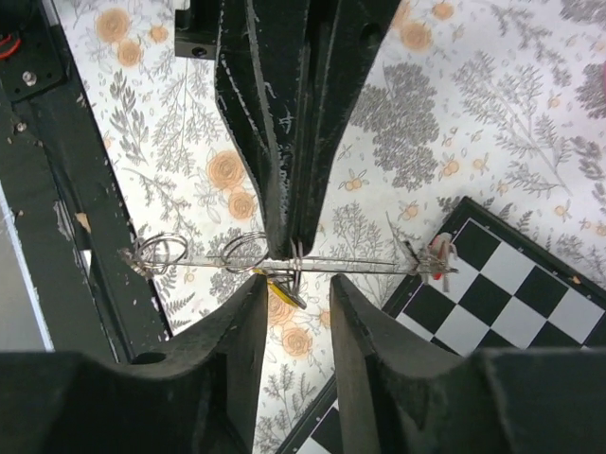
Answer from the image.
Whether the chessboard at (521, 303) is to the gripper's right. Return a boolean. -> True
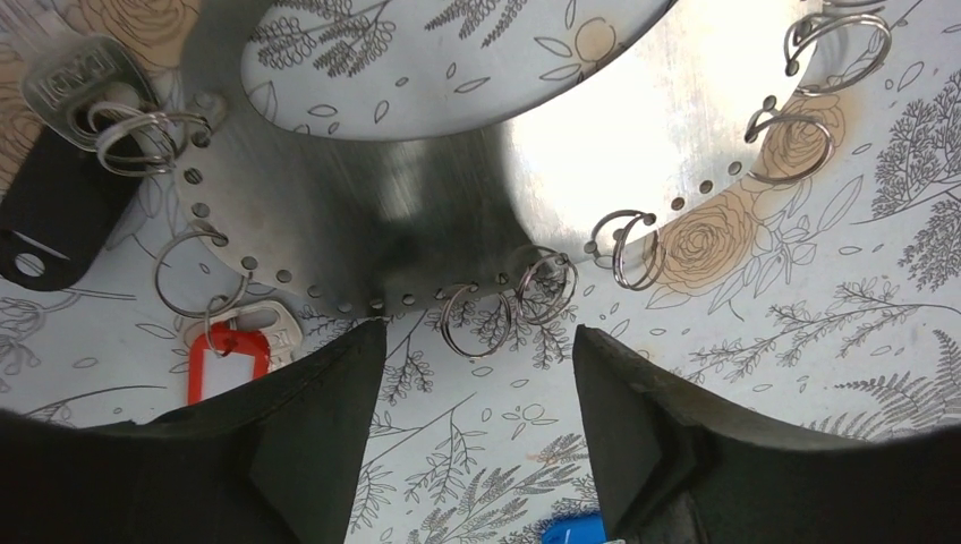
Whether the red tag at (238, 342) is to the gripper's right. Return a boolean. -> False
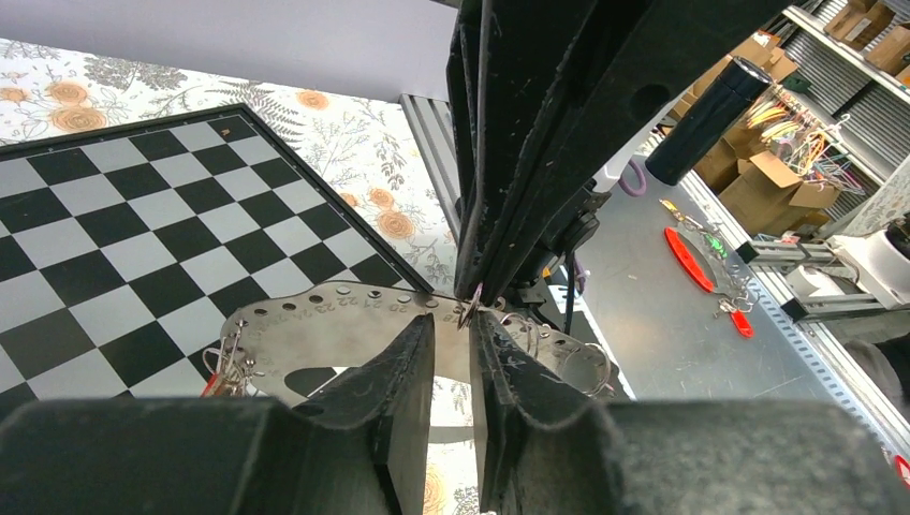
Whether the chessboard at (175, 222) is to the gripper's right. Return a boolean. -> False
